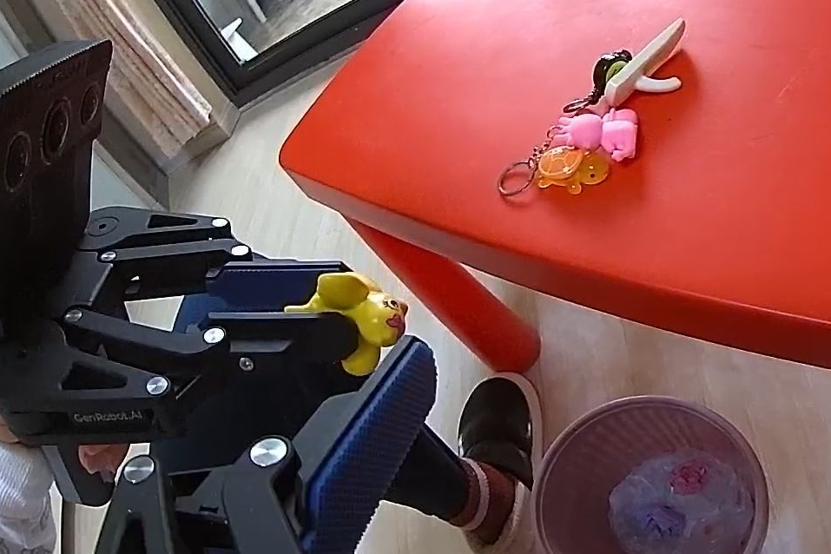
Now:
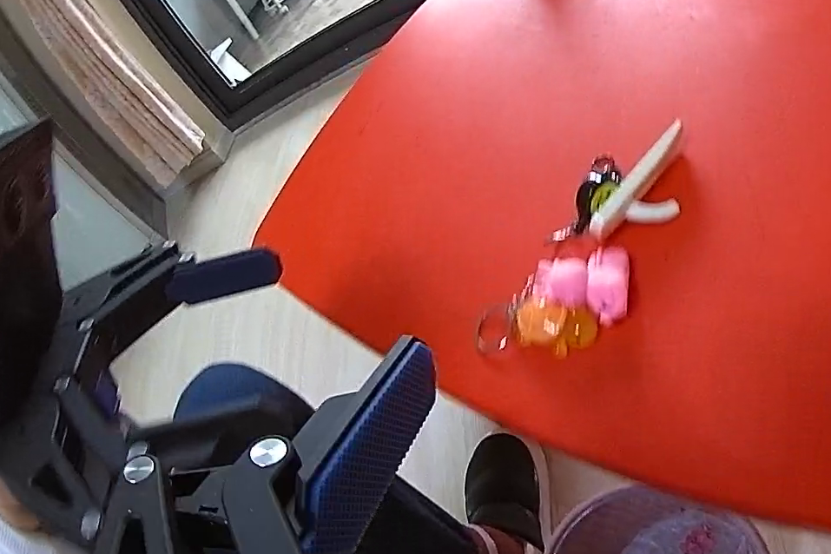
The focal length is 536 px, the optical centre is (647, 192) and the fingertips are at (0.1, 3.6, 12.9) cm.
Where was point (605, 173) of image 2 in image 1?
[618, 55]
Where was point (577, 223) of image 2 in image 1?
[592, 94]
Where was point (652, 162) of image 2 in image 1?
[660, 43]
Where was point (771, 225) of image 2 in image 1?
[762, 100]
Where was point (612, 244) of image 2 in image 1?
[623, 108]
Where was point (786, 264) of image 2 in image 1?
[773, 123]
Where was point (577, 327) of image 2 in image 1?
[591, 167]
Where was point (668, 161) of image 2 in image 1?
[672, 50]
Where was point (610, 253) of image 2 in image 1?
[622, 112]
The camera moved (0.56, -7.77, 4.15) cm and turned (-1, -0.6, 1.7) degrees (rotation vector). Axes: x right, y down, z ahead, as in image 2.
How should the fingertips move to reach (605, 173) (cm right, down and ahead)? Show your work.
Same point in image 1: (618, 55)
Lens distortion: small
Corrected for the turn = (618, 55) rotated by (1, 0.6, -1.7) degrees = (619, 46)
Parallax in y = 46 − 173 = -127 px
Pixels from centre = 46 − 192 = -146 px
Depth = (focal length × move down − pixels from centre × move ahead) ÷ parallax = (536 × (-7.77) − (-146) × 4.15) ÷ (-127) = (-4164.72 − (-605.9)) ÷ (-127) = -3558.82 ÷ (-127) = 28.0 cm
Right of the camera = (x − centre x) × depth ÷ focal length = (605 − 647) × 28.0 ÷ 536 = -2.2 cm
Down from the camera = (y − centre y) × depth ÷ focal length = (173 − 192) × 28.0 ÷ 536 = -1.0 cm
Offset = (right, down, depth) − fingertips = (-2.2, -1.0, 28.0) − (0.1, 3.6, 12.9) = (-2.3, -4.6, 15.1) cm
Between the fingers? no
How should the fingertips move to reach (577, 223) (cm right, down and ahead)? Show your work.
Same point in image 1: (592, 94)
Lens distortion: small
Corrected for the turn = (592, 94) rotated by (1, 0.6, -1.7) degrees = (594, 86)
Parallax in y = 86 − 223 = -137 px
Pixels from centre = 86 − 192 = -106 px
Depth = (focal length × move down − pixels from centre × move ahead) ÷ parallax = (536 × (-7.77) − (-106) × 4.15) ÷ (-137) = (-4164.72 − (-439.9)) ÷ (-137) = -3724.82 ÷ (-137) = 27.2 cm
Right of the camera = (x − centre x) × depth ÷ focal length = (577 − 647) × 27.2 ÷ 536 = -3.6 cm
Down from the camera = (y − centre y) × depth ÷ focal length = (223 − 192) × 27.2 ÷ 536 = 1.6 cm
Offset = (right, down, depth) − fingertips = (-3.6, 1.6, 27.2) − (0.1, 3.6, 12.9) = (-3.7, -2.0, 14.3) cm
Between the fingers? no
